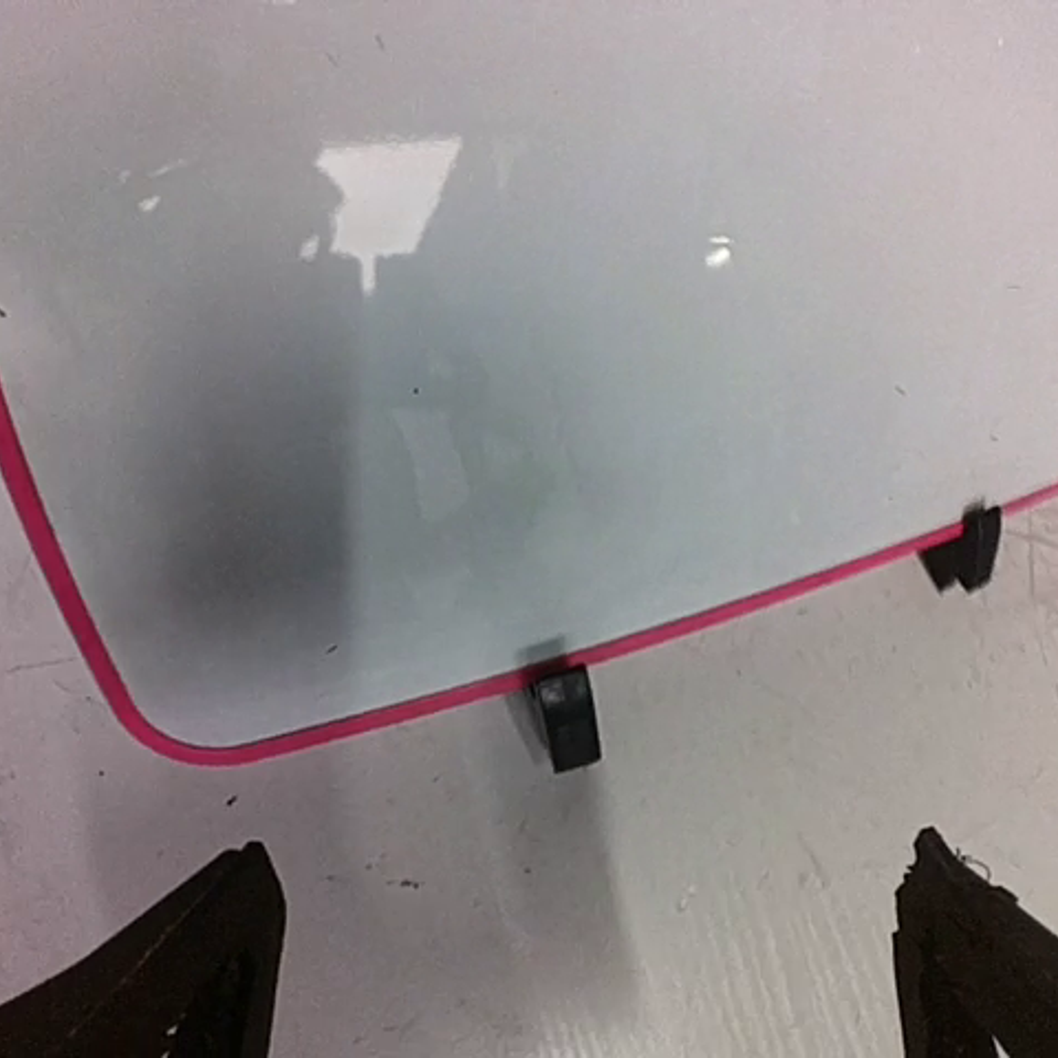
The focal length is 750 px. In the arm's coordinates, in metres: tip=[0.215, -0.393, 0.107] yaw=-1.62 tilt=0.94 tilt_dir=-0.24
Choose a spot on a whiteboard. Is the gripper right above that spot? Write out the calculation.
Whiteboard: pixel (441, 347)
Where the gripper would land: (493, 879)
Offset right in the image ≈ -0.027 m
Offset up in the image ≈ 0.096 m
Image right, in the arm's axes = (cos(yaw), sin(yaw)) = (cos(-1.62), sin(-1.62)) = (-0.049, -0.999)
Image up, in the arm's axes = (-sin(yaw), cos(yaw)) = (0.999, -0.049)
Move = offset right × image right + offset up × image up = -0.027 × (-0.049, -0.999) + 0.096 × (0.999, -0.049) = (0.097, 0.022) m
Target = tip + move = (0.215, -0.393) + (0.097, 0.022) = (0.312, -0.371) m
Distance to move = √(0.097² + 0.022²) = 0.099 m
Lined up (within 0.02 m)? 0.099 ≥ 0.02, so no
